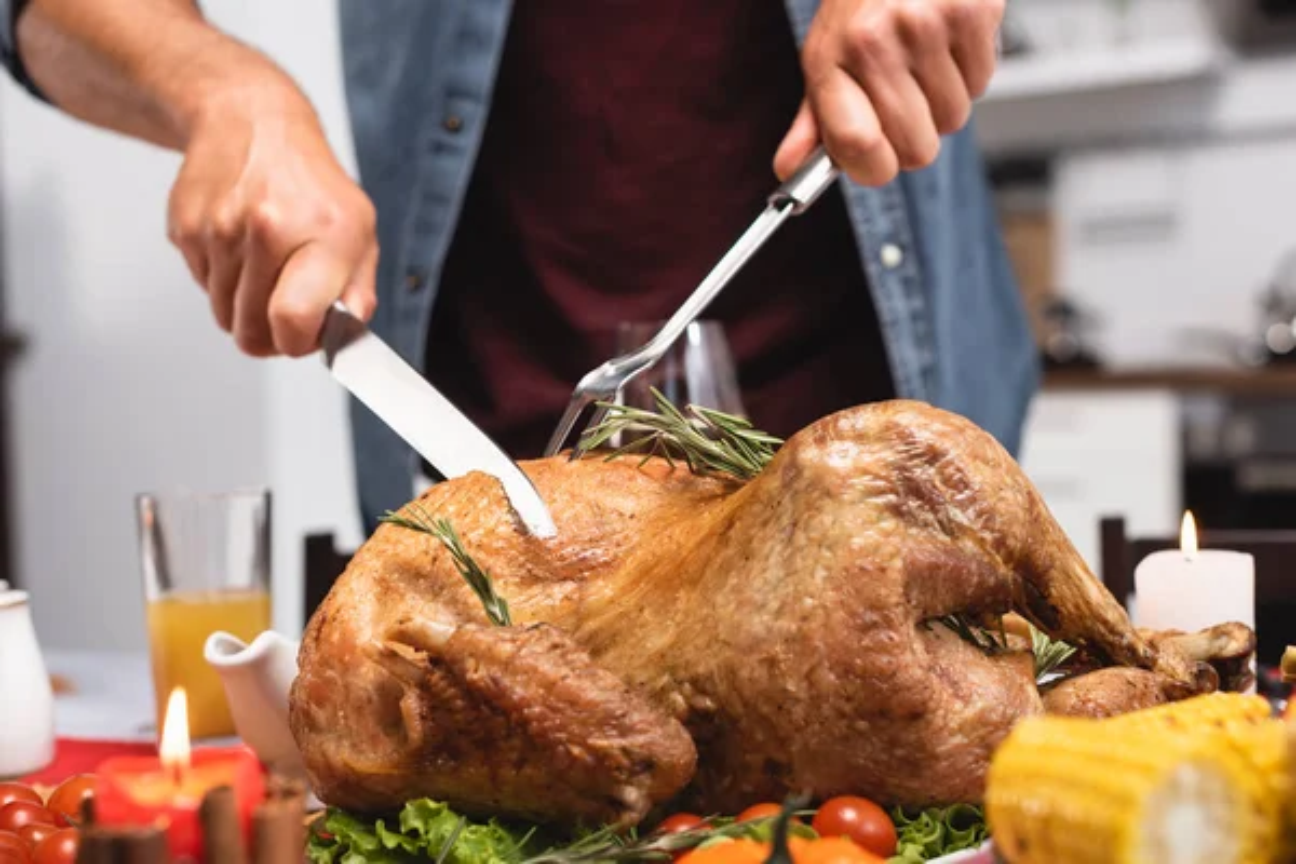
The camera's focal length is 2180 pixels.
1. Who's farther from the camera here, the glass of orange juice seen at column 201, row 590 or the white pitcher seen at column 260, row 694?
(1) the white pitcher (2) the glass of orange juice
2
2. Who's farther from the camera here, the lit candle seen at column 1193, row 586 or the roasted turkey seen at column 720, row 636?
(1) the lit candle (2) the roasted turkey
1
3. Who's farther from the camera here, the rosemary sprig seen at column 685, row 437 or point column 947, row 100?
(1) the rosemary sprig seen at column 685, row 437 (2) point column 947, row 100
2
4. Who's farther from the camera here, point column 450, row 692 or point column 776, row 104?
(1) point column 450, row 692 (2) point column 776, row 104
2
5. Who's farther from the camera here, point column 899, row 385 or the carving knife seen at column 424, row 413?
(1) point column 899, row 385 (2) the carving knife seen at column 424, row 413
1
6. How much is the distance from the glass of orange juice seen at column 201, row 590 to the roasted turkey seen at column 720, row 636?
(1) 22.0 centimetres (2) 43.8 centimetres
2
